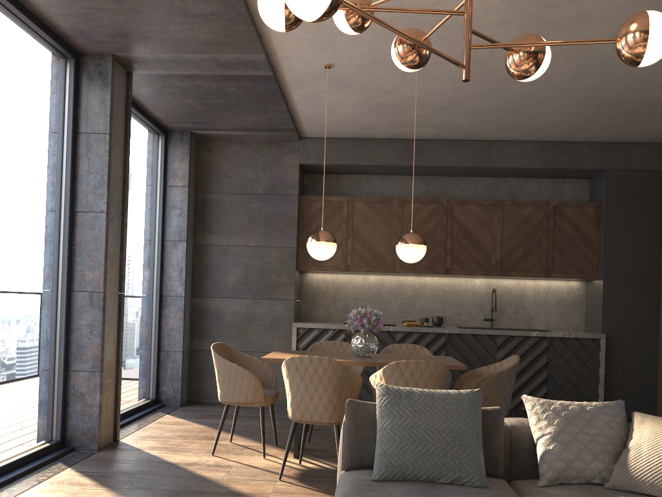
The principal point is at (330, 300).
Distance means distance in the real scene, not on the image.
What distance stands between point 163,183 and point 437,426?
461cm

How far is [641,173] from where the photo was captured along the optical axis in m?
6.22

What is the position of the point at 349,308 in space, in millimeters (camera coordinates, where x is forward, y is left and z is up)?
(6914, -223, -90)

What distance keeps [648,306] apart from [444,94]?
3.29 meters

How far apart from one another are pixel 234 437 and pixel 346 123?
3339mm

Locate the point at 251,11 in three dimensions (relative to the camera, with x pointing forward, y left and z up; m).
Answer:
(3.71, 0.52, 1.88)

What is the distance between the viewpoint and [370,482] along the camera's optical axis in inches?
101

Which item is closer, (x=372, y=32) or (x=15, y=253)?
(x=15, y=253)

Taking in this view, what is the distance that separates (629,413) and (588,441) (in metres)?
4.12

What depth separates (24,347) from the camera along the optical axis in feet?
12.6

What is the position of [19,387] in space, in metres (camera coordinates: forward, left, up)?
(3.79, 2.07, -0.57)

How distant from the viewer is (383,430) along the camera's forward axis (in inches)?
105

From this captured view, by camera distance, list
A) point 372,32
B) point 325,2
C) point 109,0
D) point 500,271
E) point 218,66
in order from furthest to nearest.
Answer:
point 500,271 > point 218,66 > point 372,32 > point 109,0 > point 325,2

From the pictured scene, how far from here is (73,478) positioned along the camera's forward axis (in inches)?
144

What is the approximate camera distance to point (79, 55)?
4329mm

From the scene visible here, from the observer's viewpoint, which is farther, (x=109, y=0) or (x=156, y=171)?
(x=156, y=171)

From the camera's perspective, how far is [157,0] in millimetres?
3525

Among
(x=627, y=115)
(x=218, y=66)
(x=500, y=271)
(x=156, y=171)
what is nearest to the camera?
(x=218, y=66)

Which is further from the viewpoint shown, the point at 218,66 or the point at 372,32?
the point at 218,66

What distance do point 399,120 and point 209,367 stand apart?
3403mm

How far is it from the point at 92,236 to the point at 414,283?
3810 mm

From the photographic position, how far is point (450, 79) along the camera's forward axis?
15.5 feet

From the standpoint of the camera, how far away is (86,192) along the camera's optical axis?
432 cm
